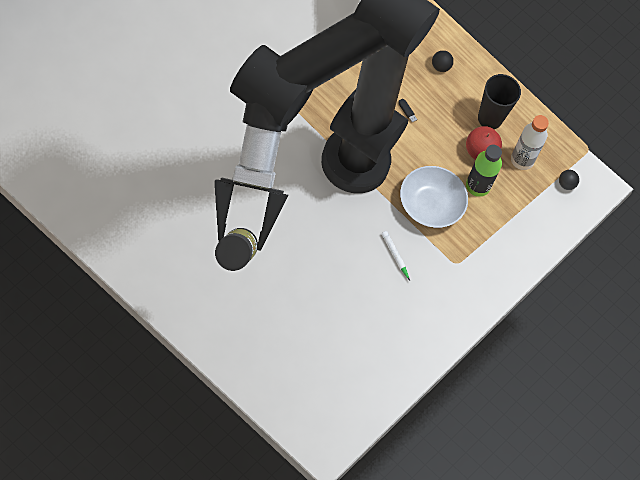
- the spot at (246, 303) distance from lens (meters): 4.68
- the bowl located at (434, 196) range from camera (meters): 4.84
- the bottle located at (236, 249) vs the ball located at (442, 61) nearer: bottle
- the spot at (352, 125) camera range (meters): 4.67
